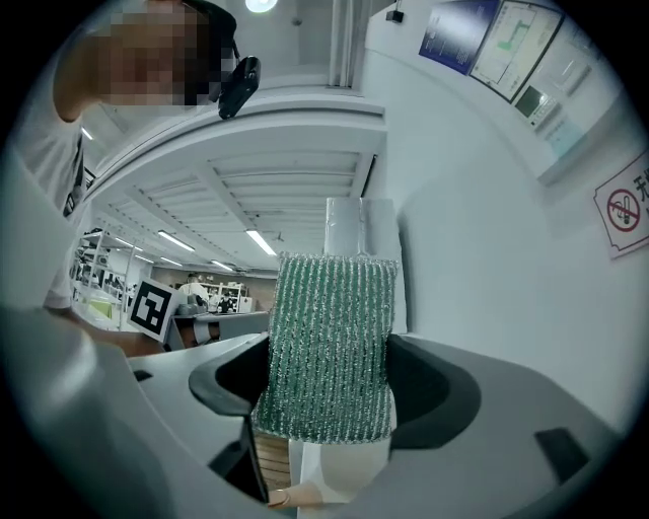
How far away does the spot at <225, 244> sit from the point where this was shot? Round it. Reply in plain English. In camera coordinates, the spot at <225, 244> has a depth of 3.74 meters.
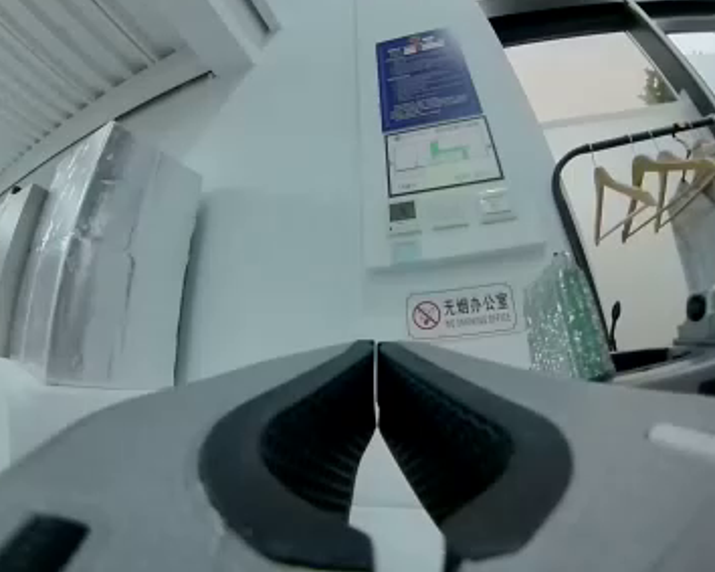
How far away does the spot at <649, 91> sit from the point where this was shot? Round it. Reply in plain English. In camera coordinates, the spot at <649, 91> has a depth of 0.81 meters.
